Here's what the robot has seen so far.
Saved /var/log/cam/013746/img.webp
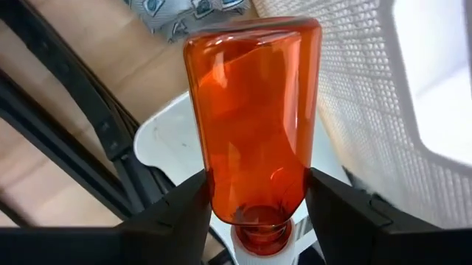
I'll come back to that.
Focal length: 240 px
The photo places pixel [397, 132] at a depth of 155 mm.
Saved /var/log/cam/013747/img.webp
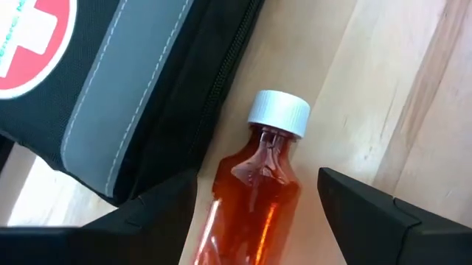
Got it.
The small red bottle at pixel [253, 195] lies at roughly 114 mm from the camera.
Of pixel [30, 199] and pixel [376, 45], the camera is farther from pixel [30, 199].
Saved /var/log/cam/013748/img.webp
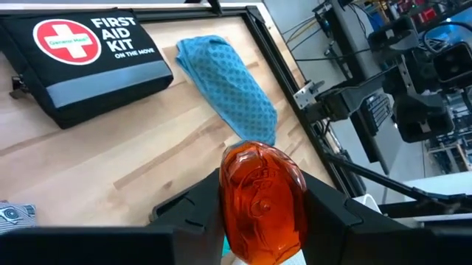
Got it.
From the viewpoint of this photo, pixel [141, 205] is 345 mm away.
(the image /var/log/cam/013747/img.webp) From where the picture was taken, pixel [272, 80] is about 145 mm away.
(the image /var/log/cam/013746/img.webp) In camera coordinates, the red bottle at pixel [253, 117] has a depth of 79 mm.
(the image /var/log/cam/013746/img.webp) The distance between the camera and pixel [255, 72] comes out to 73 mm.
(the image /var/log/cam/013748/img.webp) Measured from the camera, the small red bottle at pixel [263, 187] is 81 mm away.
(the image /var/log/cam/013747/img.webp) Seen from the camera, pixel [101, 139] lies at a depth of 90 mm.
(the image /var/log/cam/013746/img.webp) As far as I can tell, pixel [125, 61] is 227 mm from the camera.
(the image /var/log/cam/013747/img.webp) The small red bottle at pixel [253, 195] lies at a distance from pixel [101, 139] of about 70 mm.
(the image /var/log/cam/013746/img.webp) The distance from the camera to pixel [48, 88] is 213 mm.
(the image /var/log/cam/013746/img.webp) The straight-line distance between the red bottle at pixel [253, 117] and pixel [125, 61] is 197 mm.
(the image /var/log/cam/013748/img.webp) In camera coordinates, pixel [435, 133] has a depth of 339 mm.
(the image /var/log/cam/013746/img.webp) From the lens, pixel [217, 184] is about 89 mm away.
